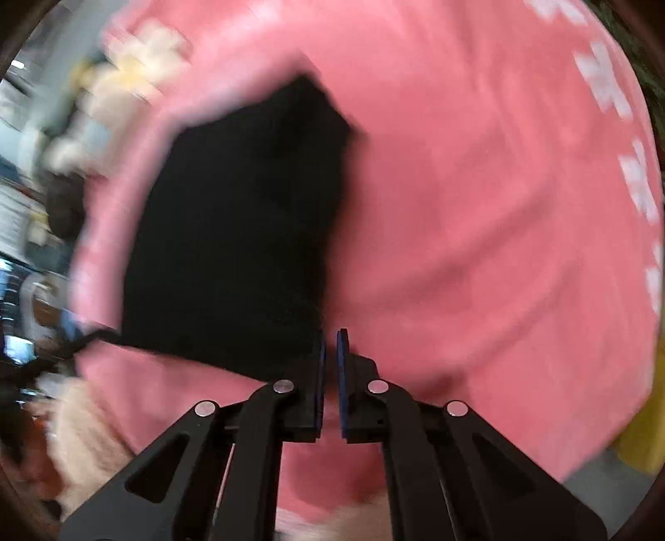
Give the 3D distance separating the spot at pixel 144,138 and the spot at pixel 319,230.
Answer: 0.609 metres
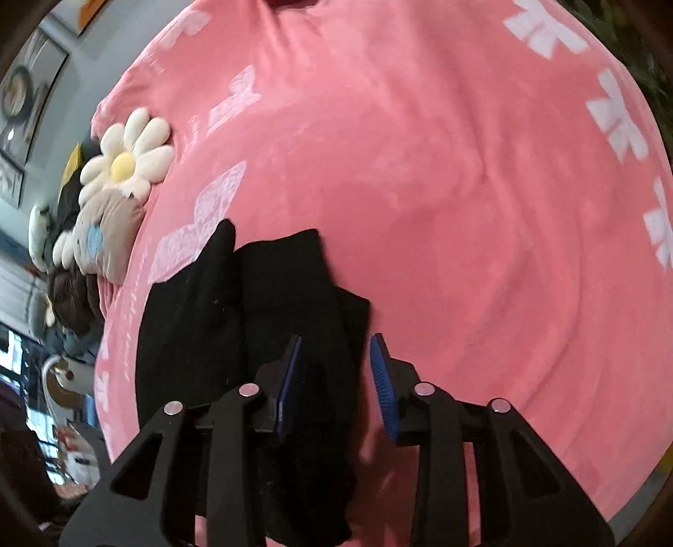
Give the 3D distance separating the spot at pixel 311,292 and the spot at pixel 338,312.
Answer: 0.024 metres
